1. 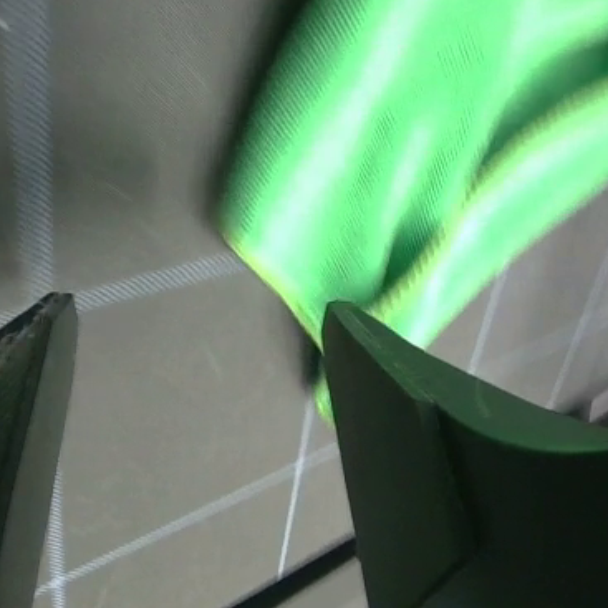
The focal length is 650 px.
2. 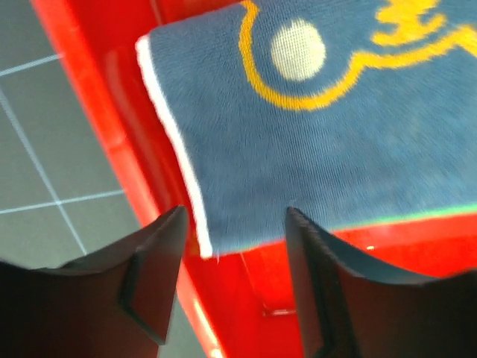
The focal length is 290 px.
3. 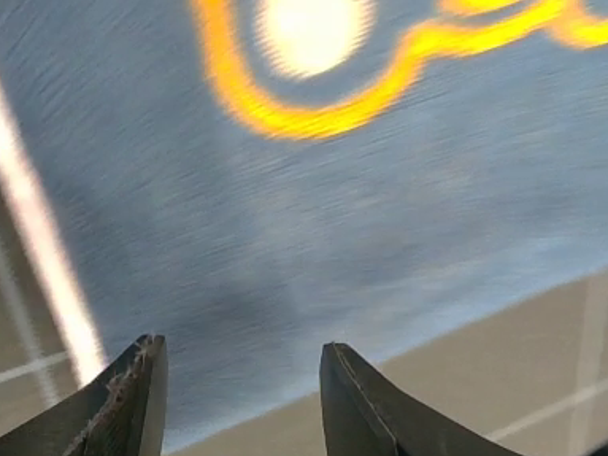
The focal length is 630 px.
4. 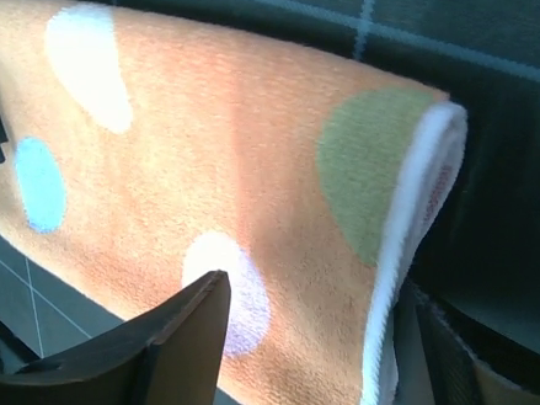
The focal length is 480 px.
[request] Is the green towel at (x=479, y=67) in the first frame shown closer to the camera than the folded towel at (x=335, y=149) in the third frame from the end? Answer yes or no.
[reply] no
